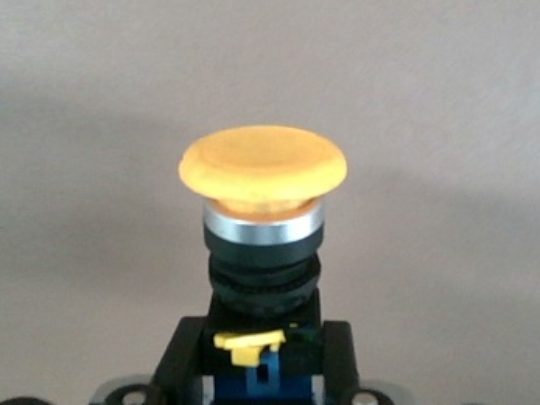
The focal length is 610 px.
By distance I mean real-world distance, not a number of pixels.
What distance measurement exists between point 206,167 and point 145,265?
0.174m

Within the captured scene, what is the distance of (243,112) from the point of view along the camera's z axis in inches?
11.28

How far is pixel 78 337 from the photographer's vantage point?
0.995 ft

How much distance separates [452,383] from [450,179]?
0.345 feet

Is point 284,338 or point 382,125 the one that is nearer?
point 284,338

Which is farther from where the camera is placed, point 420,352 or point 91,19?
point 420,352

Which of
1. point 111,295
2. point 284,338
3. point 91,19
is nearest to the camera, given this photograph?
point 284,338

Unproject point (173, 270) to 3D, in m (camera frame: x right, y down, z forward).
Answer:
(-0.046, 0.032, 0.299)

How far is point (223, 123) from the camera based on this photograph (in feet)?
0.942

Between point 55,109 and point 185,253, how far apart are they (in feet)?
0.299

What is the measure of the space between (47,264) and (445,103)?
8.15 inches

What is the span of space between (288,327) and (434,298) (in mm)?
180

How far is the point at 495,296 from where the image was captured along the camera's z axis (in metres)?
0.304

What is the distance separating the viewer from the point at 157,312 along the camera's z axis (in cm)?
30.2

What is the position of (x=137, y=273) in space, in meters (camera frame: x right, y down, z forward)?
(-0.063, 0.034, 0.299)

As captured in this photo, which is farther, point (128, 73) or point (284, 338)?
point (128, 73)

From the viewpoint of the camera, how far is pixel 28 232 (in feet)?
0.965

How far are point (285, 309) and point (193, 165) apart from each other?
4.0 centimetres

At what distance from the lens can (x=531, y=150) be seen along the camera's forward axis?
292mm

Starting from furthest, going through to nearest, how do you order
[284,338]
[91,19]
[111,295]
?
[111,295]
[91,19]
[284,338]

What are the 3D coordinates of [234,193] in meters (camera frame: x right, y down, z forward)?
(-0.008, -0.002, 0.130)

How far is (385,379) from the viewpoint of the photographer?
0.311 m

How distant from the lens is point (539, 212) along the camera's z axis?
298 mm
